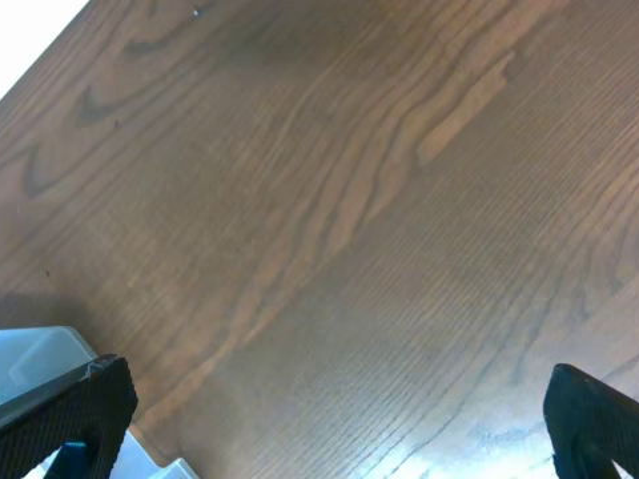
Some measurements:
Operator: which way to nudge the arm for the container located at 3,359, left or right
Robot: The side of the gripper that the container located at 3,359 is on is the left.
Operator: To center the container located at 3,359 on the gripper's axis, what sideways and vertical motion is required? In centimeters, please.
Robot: In the gripper's frame, pointing the fingers straight at the container located at 3,359 calls for a shift of 25.5 centimetres left and 15.1 centimetres down.
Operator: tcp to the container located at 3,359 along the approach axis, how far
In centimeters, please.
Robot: Depth-wise, along the approach, the container located at 3,359 lies in front of the fingers by 18.7 centimetres.
